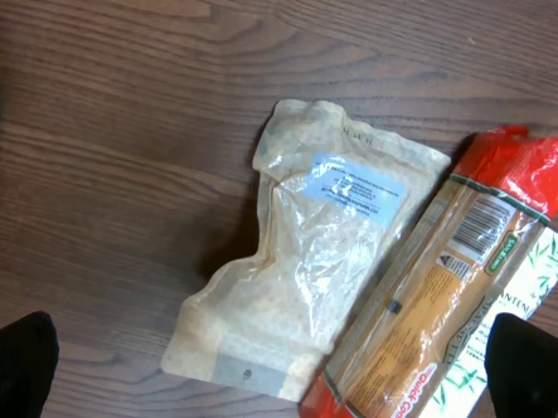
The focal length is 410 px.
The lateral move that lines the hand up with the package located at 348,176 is 6 cm right.
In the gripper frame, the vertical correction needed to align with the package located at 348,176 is 4 cm down.
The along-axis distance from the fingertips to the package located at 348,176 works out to 19 cm.
